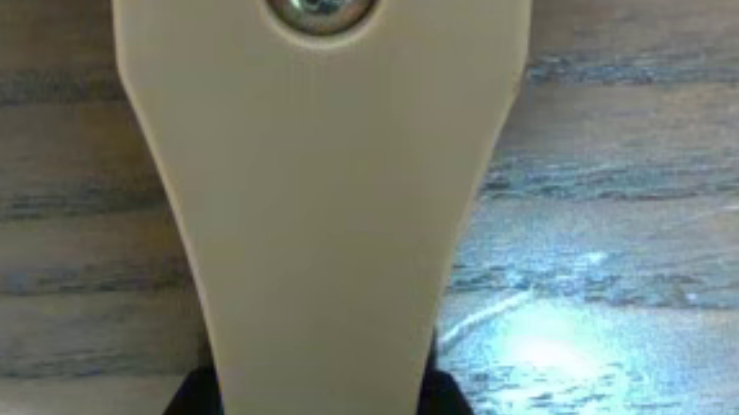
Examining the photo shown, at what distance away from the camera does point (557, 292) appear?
9.8cm

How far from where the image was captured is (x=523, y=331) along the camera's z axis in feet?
0.327

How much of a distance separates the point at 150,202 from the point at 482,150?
39 mm

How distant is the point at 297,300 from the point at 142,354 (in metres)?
0.030

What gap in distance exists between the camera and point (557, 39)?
3.39 inches

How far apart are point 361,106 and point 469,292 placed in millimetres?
37

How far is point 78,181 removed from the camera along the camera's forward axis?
8.8cm

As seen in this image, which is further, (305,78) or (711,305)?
(711,305)

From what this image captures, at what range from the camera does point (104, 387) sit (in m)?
0.099

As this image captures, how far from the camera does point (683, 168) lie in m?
0.093

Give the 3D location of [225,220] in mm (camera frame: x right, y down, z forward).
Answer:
(-12, 1, 72)

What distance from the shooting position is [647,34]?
0.284 feet

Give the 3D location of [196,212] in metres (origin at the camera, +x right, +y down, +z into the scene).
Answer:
(-0.015, 0.000, 0.071)

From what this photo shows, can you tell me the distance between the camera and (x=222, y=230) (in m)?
0.072

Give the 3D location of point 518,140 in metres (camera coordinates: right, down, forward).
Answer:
(0.016, -0.007, 0.090)

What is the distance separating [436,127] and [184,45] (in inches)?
0.83

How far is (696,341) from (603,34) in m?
0.039

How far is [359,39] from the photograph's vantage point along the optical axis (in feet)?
0.210

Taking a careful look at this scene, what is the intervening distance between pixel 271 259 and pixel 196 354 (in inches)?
1.14

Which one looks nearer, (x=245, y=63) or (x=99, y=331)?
(x=245, y=63)

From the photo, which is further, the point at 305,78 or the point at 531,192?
the point at 531,192
